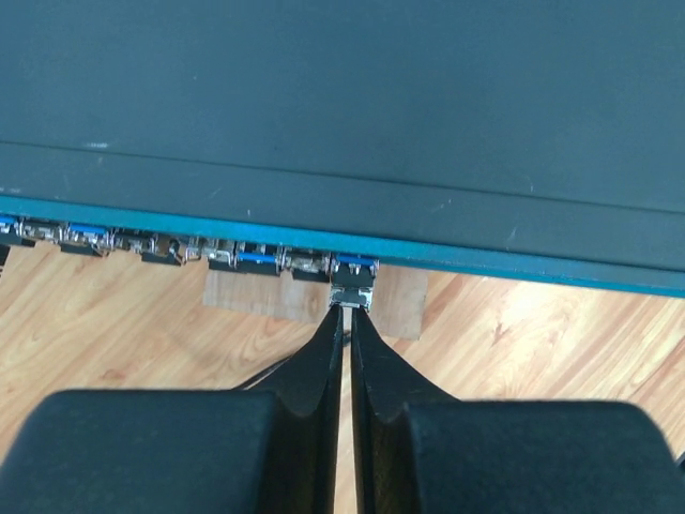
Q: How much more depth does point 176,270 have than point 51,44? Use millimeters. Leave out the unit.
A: 319
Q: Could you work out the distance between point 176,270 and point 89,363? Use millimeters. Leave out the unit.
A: 134
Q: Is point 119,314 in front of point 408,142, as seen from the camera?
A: no
